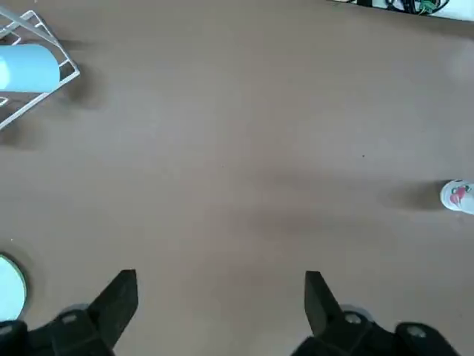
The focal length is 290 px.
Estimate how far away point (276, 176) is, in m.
0.605
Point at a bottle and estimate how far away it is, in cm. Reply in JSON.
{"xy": [458, 196], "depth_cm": 57.9}
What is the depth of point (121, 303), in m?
0.122
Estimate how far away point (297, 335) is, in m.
0.649
